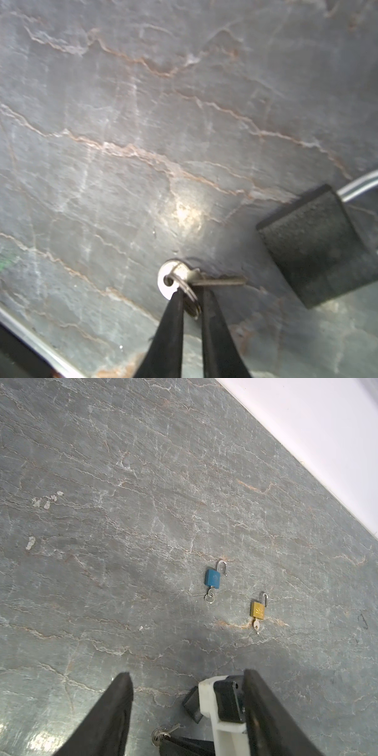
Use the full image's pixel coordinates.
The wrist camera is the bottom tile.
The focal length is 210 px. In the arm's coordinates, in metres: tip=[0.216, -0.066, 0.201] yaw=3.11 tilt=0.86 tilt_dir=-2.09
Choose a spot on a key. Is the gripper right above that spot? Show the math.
Key: pixel (162, 733)
Spot straight below the gripper: (104, 649)
Offset right in the picture ≈ 0.078 m
Offset up in the picture ≈ -0.097 m
Picture right, in the arm's axes = (cos(yaw), sin(yaw)) = (cos(3.11), sin(3.11)) = (-1.000, 0.032)
Picture up, in the arm's axes = (-sin(yaw), cos(yaw)) = (-0.032, -1.000)
Move = offset right * picture right + offset up * picture up = 0.078 * (-1.000, 0.032) + (-0.097) * (-0.032, -1.000) = (-0.075, 0.099) m
Goal = tip + move = (0.216, -0.066) + (-0.075, 0.099) = (0.141, 0.033) m
Length of the move = sqrt((-0.075)^2 + 0.099^2) = 0.124 m
Lined up (within 0.02 m)? 0.124 >= 0.02, so no
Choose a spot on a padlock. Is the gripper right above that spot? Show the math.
Padlock: pixel (192, 705)
Spot straight below the gripper: (104, 649)
Offset right in the picture ≈ 0.114 m
Offset up in the picture ≈ -0.069 m
Picture right, in the arm's axes = (cos(yaw), sin(yaw)) = (cos(3.11), sin(3.11)) = (-1.000, 0.032)
Picture up, in the arm's axes = (-sin(yaw), cos(yaw)) = (-0.032, -1.000)
Move = offset right * picture right + offset up * picture up = 0.114 * (-1.000, 0.032) + (-0.069) * (-0.032, -1.000) = (-0.112, 0.073) m
Goal = tip + move = (0.216, -0.066) + (-0.112, 0.073) = (0.104, 0.007) m
Length of the move = sqrt((-0.112)^2 + 0.073^2) = 0.134 m
Lined up (within 0.02 m)? 0.134 >= 0.02, so no
